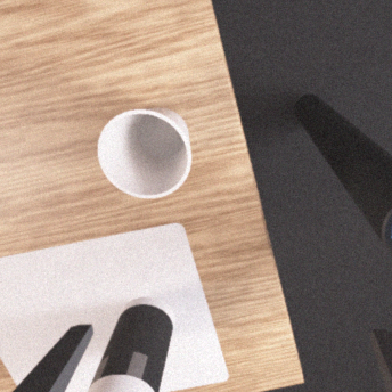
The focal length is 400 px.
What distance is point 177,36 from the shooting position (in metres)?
0.398

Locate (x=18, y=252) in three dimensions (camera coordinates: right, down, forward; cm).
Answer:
(-20.7, 6.7, 51.1)

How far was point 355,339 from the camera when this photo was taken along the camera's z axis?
4.813 ft

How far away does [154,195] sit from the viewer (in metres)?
0.375

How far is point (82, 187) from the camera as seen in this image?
47.0 cm

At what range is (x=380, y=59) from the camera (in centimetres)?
108.2

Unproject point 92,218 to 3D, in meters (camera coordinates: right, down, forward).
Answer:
(-0.117, 0.026, 0.484)

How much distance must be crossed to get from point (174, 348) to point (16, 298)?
0.684 feet

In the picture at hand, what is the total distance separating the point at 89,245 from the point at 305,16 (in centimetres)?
90.4

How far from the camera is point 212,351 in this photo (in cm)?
54.5

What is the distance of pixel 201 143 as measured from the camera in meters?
0.436

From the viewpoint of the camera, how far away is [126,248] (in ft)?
1.624
